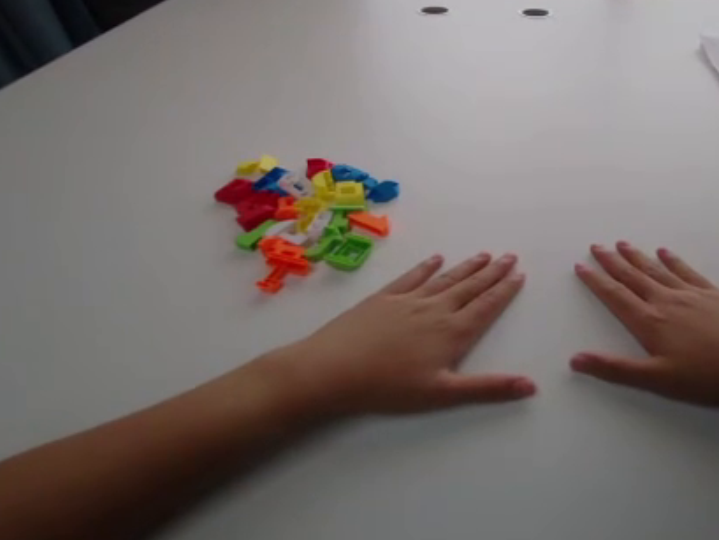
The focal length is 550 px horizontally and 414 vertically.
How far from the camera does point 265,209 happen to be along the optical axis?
1.790 ft

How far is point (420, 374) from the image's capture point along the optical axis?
37.6cm

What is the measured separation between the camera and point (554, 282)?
44.4 centimetres

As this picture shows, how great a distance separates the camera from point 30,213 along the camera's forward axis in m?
0.87

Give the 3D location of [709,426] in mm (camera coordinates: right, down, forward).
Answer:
(208, 126, 331)

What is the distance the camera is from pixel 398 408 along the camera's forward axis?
0.37 meters

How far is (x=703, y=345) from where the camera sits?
0.34 metres

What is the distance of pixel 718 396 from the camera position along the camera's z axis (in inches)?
12.94

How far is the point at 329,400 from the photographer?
14.65 inches

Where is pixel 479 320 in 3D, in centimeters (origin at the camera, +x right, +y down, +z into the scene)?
(8.6, 4.8, 41.2)

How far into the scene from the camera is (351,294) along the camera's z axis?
47.5 cm

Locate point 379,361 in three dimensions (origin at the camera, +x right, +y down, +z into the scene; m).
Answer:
(0.017, 0.070, 0.380)
